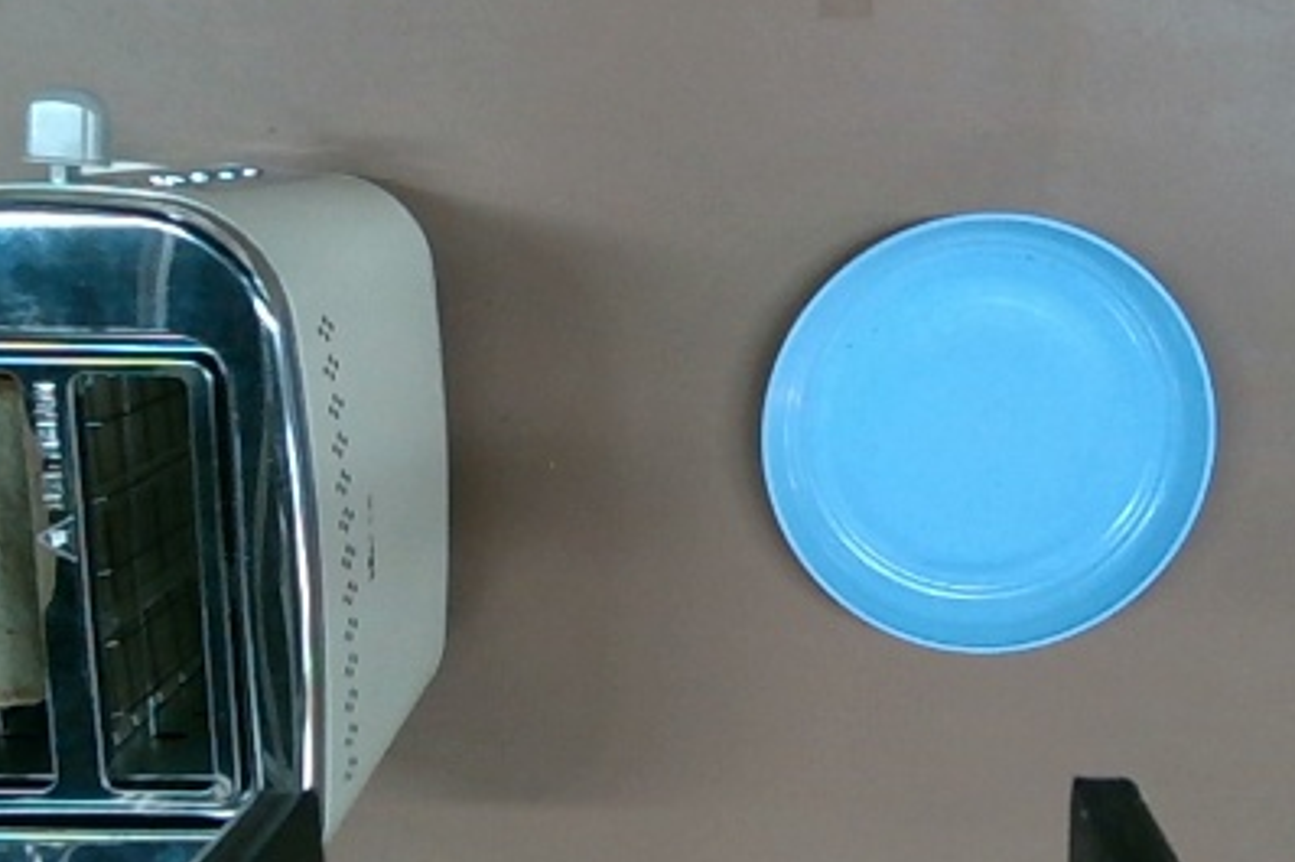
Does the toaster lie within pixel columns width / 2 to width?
no
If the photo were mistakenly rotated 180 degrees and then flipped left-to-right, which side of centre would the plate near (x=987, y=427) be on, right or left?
right
